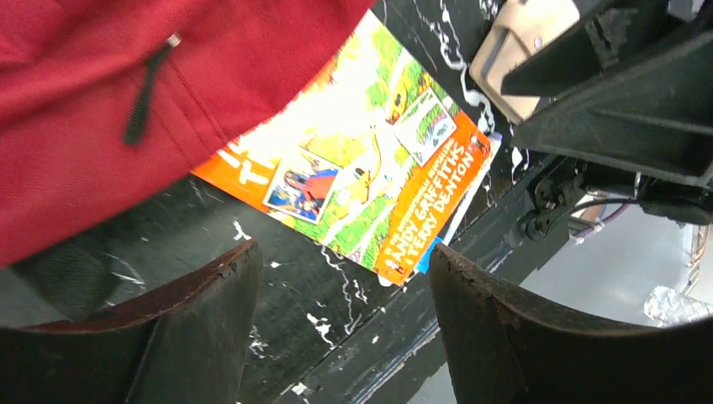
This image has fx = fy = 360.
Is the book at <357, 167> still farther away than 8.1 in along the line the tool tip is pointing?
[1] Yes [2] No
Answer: [2]
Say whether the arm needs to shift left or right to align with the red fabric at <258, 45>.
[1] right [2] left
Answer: [2]
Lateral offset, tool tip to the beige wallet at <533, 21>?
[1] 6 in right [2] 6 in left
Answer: [1]
